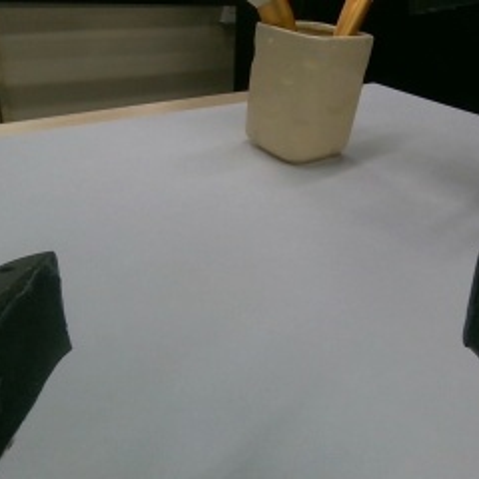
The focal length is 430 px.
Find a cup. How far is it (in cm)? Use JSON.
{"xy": [310, 64], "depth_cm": 34.4}
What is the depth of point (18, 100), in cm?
140.9
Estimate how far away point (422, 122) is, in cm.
53.6
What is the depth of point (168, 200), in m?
0.32
